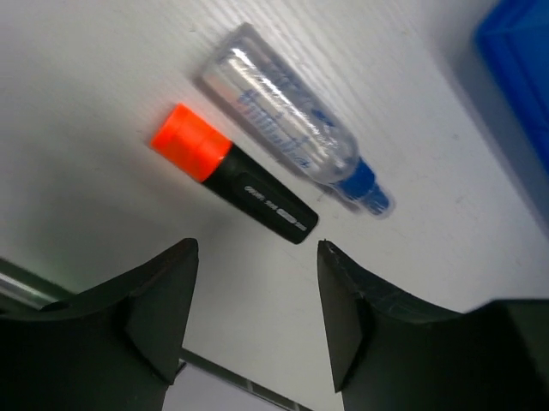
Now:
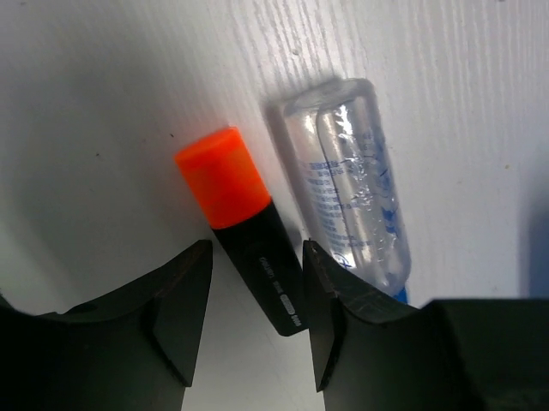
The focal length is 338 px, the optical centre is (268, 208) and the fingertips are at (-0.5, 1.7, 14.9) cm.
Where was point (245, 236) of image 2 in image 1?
[225, 176]
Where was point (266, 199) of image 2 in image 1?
[227, 143]
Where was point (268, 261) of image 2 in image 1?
[255, 188]
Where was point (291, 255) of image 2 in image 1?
[268, 177]
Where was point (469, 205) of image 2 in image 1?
[392, 77]
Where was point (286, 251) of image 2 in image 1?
[264, 174]
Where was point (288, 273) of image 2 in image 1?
[275, 191]
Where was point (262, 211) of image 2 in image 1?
[229, 152]
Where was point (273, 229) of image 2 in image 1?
[246, 163]
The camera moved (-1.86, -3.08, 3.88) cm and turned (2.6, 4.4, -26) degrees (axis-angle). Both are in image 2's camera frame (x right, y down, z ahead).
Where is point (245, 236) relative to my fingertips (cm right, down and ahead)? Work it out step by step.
Match in image 1: (225, 176)
Lens distortion: small
Without the rotation = (225, 176) rotated by (-2.6, -4.4, 26) degrees = (215, 169)
Shift in y = 169 − 236 = -67 px
Pixels from centre = 169 − 208 = -39 px
Depth = (focal length × move down − pixels from centre × move ahead) / shift = (338 × (-3.08) − (-39) × 3.88) / (-67) = (-1041.04 − (-151.32)) / (-67) = -889.72 / (-67) = 13.3 cm
Right of the camera = (x − centre x) × depth / focal length = (245 − 268) × 13.3 / 338 = -0.9 cm
Down from the camera = (y − centre y) × depth / focal length = (236 − 208) × 13.3 / 338 = 1.1 cm
Offset = (right, down, depth) − fingertips = (-0.9, 1.1, 13.3) − (-0.5, 1.7, 14.9) = (-0.4, -0.6, -1.6) cm
If I closed now, would that point be between the fingertips? maybe
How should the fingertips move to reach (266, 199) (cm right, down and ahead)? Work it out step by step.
Match in image 1: (227, 143)
Lens distortion: small
Without the rotation = (227, 143) rotated by (-2.6, -4.4, 26) degrees = (231, 141)
Shift in y = 141 − 199 = -58 px
Pixels from centre = 141 − 208 = -67 px
Depth = (focal length × move down − pixels from centre × move ahead) / shift = (338 × (-3.08) − (-67) × 3.88) / (-58) = (-1041.04 − (-259.96)) / (-58) = -781.08 / (-58) = 13.5 cm
Right of the camera = (x − centre x) × depth / focal length = (266 − 268) × 13.5 / 338 = -0.1 cm
Down from the camera = (y − centre y) × depth / focal length = (199 − 208) × 13.5 / 338 = -0.4 cm
Offset = (right, down, depth) − fingertips = (-0.1, -0.4, 13.5) − (-0.5, 1.7, 14.9) = (0.4, -2.1, -1.4) cm
If I closed now, would that point be between the fingertips? no
